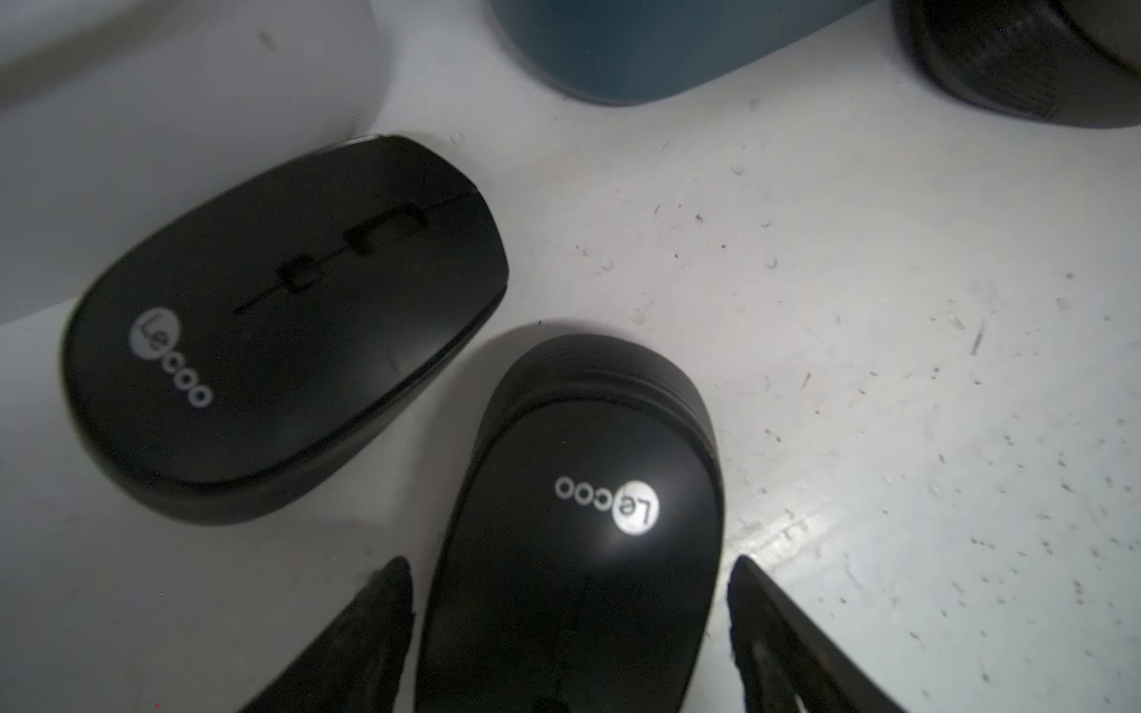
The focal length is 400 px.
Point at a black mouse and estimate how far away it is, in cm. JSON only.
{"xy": [587, 524], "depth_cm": 7.6}
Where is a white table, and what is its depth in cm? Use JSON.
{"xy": [895, 371], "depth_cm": 11.8}
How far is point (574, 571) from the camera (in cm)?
7.6
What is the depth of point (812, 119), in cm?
12.7
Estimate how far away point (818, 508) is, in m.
0.11
